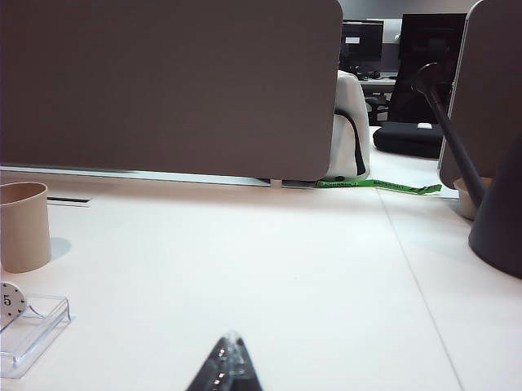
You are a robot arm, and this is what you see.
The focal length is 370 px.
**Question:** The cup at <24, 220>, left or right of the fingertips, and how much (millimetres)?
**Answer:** left: 273

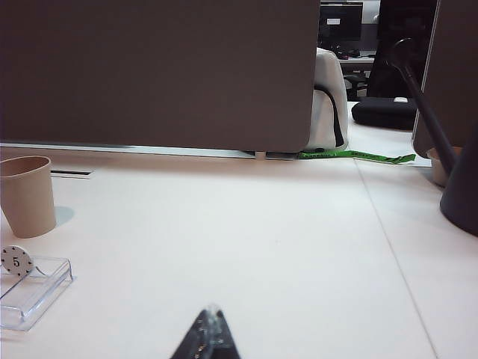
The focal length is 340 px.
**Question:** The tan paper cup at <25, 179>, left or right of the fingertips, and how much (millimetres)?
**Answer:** left: 267

